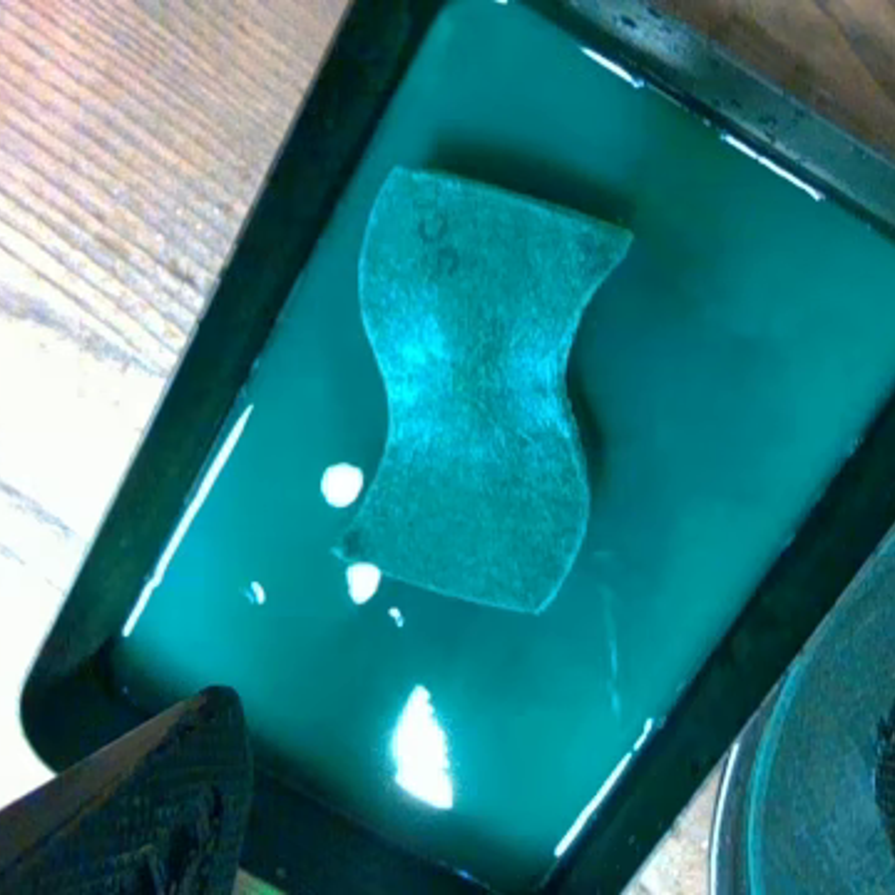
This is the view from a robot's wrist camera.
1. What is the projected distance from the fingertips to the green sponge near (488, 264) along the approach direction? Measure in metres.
About 0.143 metres.
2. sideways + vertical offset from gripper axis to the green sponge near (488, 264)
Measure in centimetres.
1.9 centimetres left; 2.2 centimetres up.
